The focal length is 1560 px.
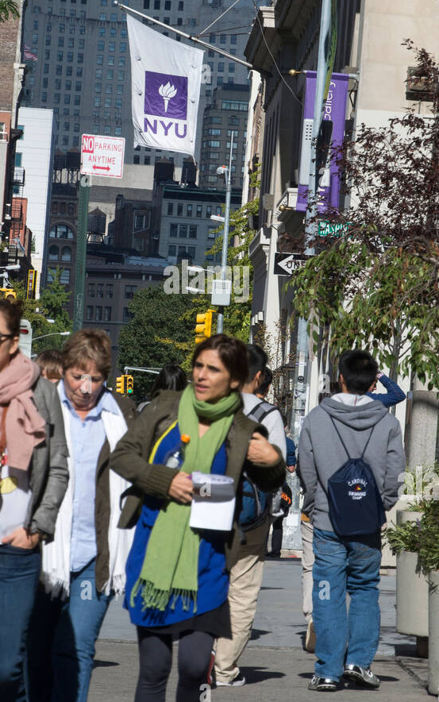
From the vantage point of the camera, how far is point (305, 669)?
11031 millimetres

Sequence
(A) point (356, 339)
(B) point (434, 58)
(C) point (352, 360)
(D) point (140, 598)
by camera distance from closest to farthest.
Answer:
(D) point (140, 598)
(C) point (352, 360)
(A) point (356, 339)
(B) point (434, 58)

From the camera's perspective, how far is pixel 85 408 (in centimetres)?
693

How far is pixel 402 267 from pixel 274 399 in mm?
32246

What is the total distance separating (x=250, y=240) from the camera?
67.4m

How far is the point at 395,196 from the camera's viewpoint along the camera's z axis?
41.1 ft

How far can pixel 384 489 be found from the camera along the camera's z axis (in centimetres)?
986

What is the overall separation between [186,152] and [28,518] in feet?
98.3

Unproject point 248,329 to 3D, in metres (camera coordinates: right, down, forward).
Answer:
(1.26, -0.94, 67.01)

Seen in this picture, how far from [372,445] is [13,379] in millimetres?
4366

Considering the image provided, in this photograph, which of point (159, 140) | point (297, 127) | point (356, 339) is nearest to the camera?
point (356, 339)

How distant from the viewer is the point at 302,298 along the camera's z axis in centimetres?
1163

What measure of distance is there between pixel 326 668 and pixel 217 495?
4019 mm

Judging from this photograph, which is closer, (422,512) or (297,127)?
(422,512)

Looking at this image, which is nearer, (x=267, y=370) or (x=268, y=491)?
(x=268, y=491)

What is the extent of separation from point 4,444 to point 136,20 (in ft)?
96.4

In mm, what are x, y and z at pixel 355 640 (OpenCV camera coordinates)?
(868, 1850, 10025)

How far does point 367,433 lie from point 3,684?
443cm

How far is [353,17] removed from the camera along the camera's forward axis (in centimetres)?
3317

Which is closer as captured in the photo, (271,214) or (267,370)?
(267,370)

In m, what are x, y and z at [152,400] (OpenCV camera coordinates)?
(-0.30, 0.22, 6.92)

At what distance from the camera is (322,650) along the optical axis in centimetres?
984

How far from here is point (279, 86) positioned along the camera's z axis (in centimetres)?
5493
